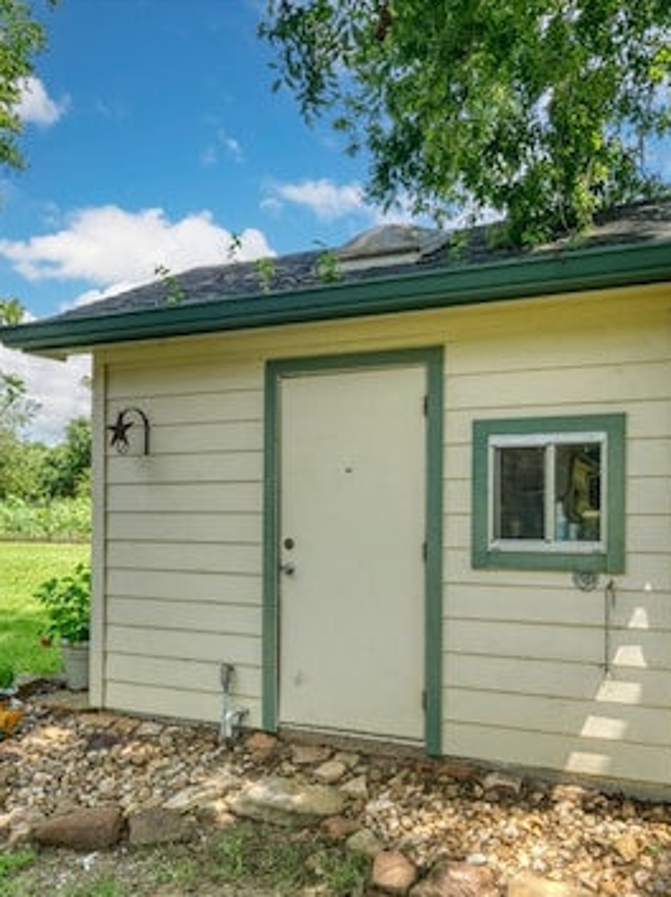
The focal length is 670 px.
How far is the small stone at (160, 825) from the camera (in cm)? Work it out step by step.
Edges: (126, 828), (193, 825)
Physical span ≈ 28.2 cm
Span in pixels = √((193 − 126)² + (828 − 825)²) = 67 px
Distance from the camera = focal length × physical span ÷ span in pixels = 670 × 28.2 ÷ 67 = 282.0 cm
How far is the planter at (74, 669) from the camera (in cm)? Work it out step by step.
Edges: (74, 641), (74, 691)
Physical span ≈ 32.7 cm
Span in pixels = 691 − 641 = 50 px
Distance from the camera = focal length × physical span ÷ span in pixels = 670 × 32.7 ÷ 50 = 438.2 cm
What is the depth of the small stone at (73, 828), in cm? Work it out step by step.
Edges: (32, 835), (125, 827)
Physical span ≈ 38.8 cm
Span in pixels = √((125 − 32)² + (835 − 827)²) = 93 px
Distance from the camera = focal length × physical span ÷ span in pixels = 670 × 38.8 ÷ 93 = 279.5 cm
